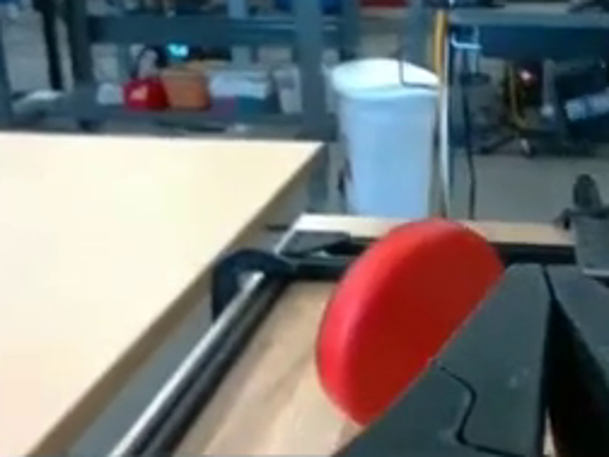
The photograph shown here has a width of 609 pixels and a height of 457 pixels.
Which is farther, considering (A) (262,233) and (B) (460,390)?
(A) (262,233)

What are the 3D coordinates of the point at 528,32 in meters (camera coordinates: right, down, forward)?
(0.295, -0.259, 0.992)

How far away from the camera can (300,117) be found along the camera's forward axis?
2.928m

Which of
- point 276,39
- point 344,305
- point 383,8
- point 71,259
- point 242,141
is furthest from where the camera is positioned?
point 383,8

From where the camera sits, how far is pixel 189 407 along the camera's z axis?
58.8 cm

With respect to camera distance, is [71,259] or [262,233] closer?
[71,259]

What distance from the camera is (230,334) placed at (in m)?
0.680

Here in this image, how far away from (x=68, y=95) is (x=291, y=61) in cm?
88.5

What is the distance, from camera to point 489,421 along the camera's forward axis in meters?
0.063

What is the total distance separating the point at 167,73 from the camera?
10.676 feet

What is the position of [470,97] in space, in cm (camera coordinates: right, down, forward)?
(26.1, -20.6, 120.7)

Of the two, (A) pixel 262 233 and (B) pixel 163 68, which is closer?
(A) pixel 262 233

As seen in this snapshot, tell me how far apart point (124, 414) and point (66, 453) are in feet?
0.180

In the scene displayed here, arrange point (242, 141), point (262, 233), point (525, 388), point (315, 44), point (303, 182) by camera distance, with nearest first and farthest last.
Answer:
point (525, 388), point (262, 233), point (303, 182), point (242, 141), point (315, 44)

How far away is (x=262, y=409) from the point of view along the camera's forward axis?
23.65 inches

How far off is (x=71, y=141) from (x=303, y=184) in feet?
1.383

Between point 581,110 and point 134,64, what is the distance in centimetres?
333.2

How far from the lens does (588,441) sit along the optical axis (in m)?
0.077

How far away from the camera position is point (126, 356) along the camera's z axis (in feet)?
2.258

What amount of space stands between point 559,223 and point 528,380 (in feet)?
2.757

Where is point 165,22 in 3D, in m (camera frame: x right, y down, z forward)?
(-0.564, -0.864, 3.406)

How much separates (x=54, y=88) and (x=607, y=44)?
3135 millimetres

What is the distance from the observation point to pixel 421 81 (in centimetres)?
250.5
